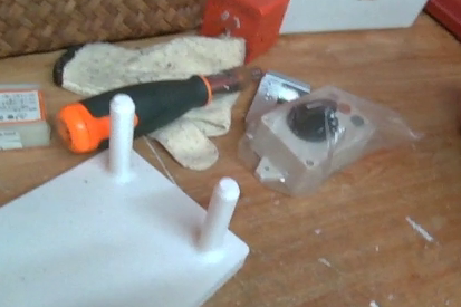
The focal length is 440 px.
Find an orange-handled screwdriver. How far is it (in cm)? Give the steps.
Position in the image: (163, 101)
Edge pixels: (153, 82), (167, 124)
Span in the image = √((167 - 153)² + (124 - 82)²) = 44 px
Real span ≈ 3.2 cm
Depth = focal length · real span / span in the image = 440 · 3.2 / 44 = 32.0 cm
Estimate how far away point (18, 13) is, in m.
0.319
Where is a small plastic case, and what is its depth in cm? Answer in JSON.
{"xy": [307, 138], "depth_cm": 32.2}
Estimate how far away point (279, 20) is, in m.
0.438
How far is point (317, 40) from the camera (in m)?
0.503
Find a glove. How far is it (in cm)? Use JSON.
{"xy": [98, 67], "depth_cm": 35.8}
